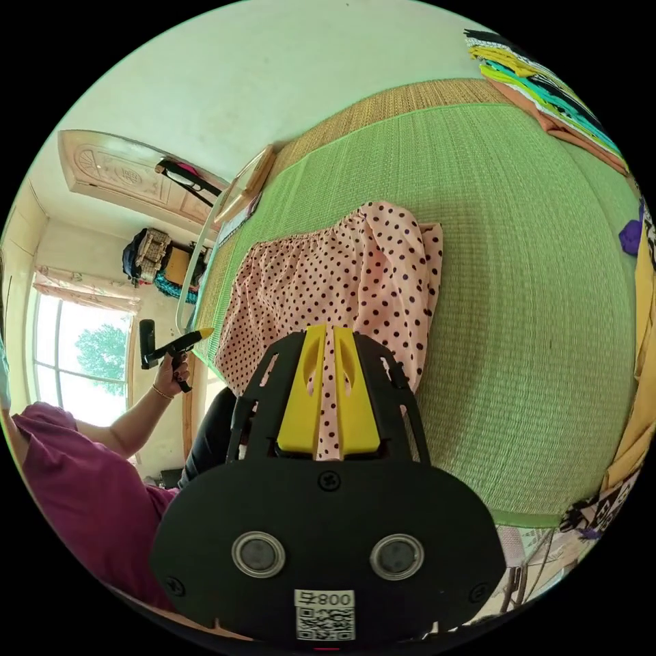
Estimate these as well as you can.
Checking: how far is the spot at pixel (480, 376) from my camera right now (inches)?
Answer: 6.2 in
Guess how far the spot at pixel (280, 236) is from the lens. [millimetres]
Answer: 458 mm
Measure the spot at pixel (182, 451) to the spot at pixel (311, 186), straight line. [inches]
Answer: 158.1 in
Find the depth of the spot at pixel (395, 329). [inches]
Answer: 8.0 in
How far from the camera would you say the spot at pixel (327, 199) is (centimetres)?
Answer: 36.5 cm
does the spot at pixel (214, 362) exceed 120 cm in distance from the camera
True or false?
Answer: False
